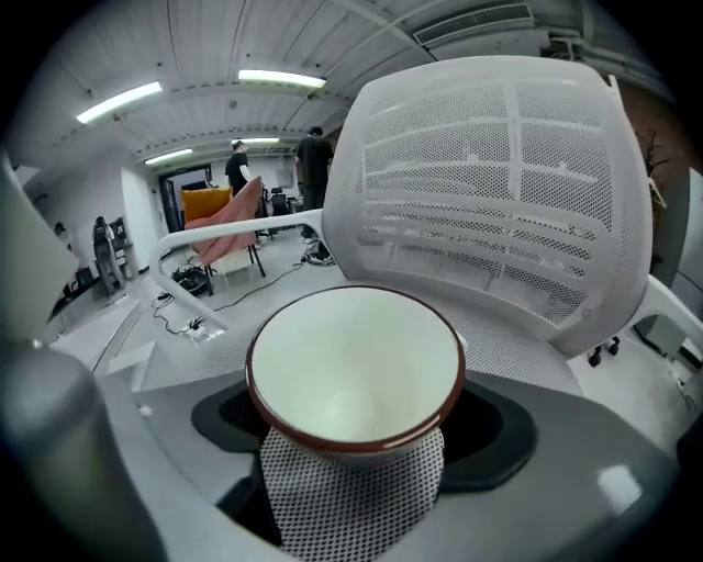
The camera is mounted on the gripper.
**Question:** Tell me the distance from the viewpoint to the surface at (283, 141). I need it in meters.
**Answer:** 3.720 meters

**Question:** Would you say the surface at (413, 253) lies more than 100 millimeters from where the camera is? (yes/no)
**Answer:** yes

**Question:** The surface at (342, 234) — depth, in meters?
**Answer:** 0.291 meters

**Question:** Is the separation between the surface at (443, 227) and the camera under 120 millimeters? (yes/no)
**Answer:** no

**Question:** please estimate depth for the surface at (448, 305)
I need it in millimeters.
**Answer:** 223 millimeters

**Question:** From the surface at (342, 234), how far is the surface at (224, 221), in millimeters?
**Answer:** 1286 millimeters

